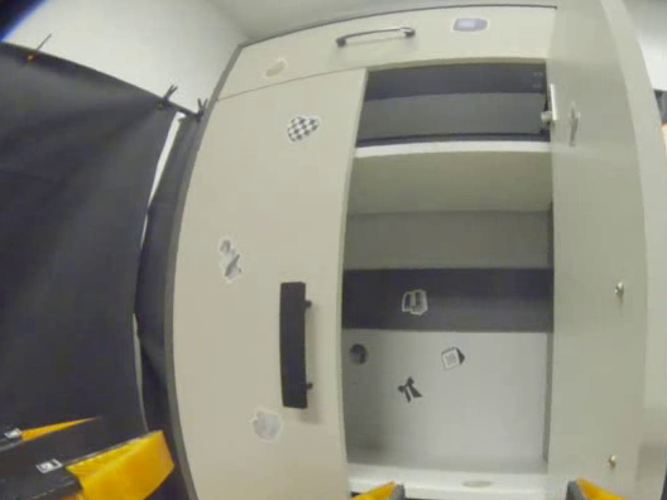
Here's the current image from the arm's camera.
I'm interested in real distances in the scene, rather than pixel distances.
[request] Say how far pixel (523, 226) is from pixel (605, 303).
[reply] 50 centimeters
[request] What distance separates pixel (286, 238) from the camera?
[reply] 49 centimeters
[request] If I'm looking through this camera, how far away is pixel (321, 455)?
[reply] 43 centimeters
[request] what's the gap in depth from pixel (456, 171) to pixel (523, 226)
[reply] 13 centimeters
